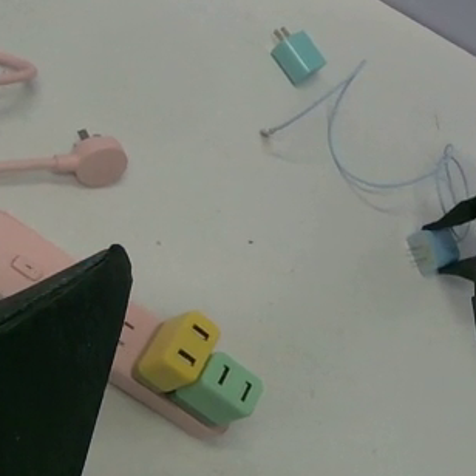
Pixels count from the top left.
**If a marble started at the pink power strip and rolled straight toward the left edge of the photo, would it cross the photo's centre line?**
No.

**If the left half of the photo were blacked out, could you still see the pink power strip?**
No.

